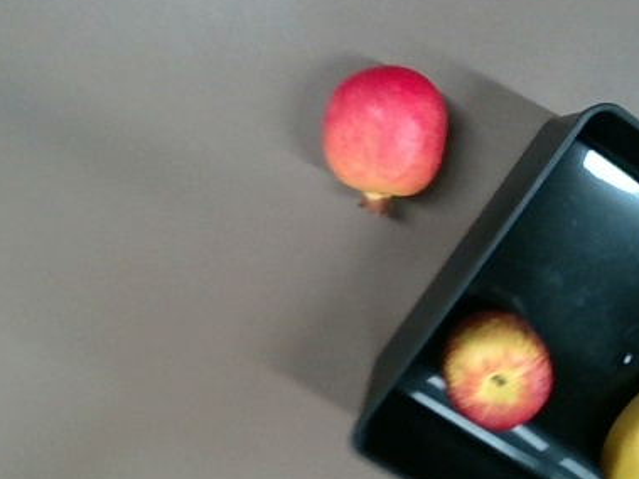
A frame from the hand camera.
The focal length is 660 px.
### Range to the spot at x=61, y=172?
Approximately 466 mm.

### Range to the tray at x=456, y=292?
Approximately 350 mm.

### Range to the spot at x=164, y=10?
Approximately 435 mm.

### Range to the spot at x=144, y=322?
Approximately 485 mm.

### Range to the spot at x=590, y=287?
Approximately 444 mm.

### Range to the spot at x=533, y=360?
Approximately 392 mm.

